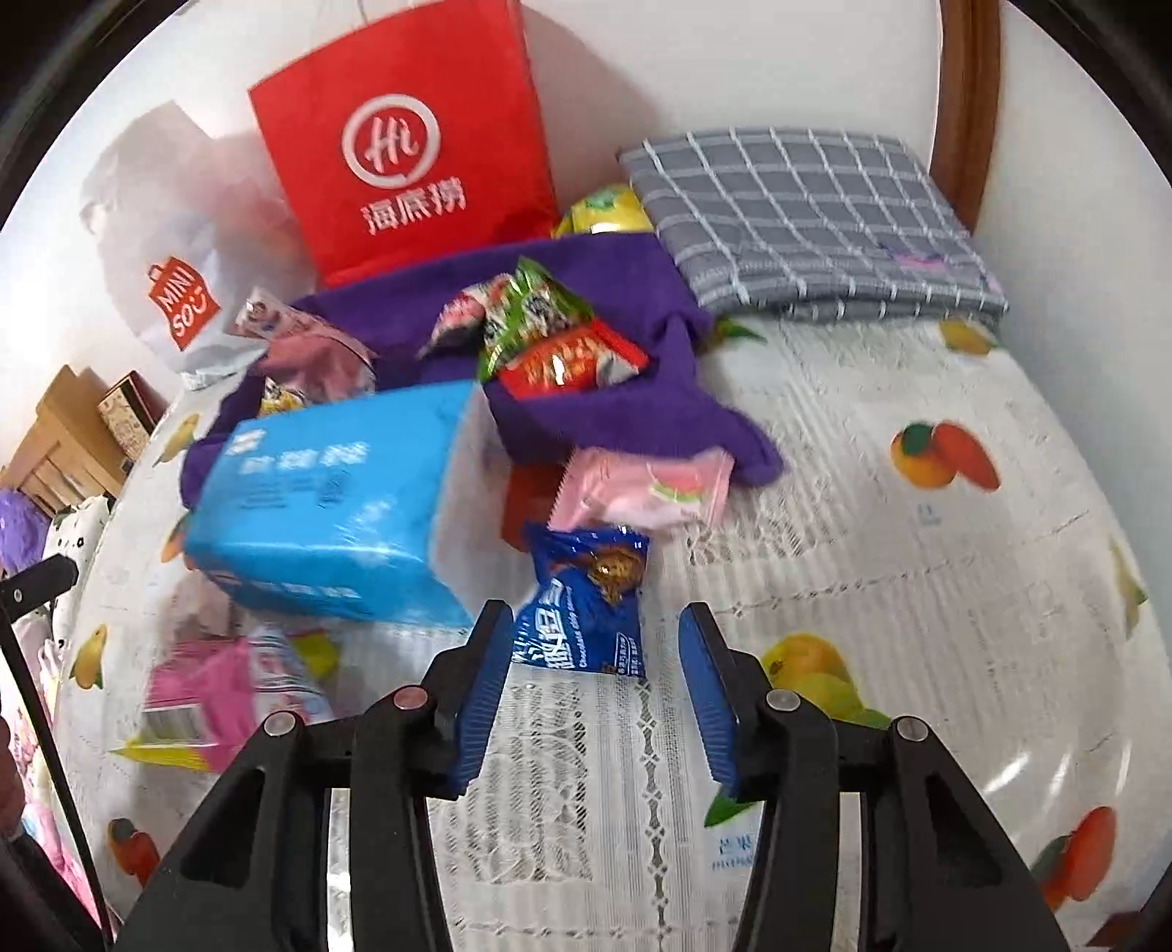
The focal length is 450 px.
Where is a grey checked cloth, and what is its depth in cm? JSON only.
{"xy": [799, 222], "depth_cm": 29.7}
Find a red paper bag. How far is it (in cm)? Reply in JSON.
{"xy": [404, 140], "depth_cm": 24.6}
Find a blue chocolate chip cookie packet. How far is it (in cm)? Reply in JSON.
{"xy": [579, 622], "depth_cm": 15.5}
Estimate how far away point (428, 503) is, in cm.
14.4
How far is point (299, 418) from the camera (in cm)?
18.2
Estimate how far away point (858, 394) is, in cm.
23.0
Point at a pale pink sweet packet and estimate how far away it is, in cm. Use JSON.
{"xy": [653, 493], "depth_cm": 17.0}
